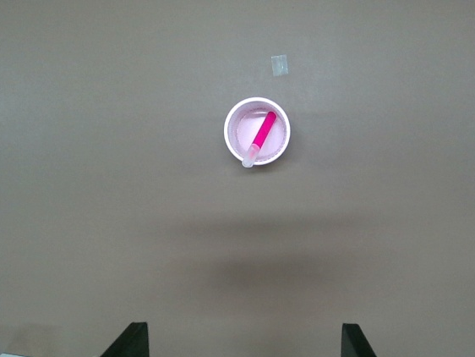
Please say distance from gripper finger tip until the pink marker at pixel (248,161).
Estimated at 313 mm.

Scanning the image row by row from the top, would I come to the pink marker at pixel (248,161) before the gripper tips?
Yes.

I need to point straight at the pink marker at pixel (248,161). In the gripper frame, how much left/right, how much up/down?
Move the gripper 15 mm to the left and 99 mm up.

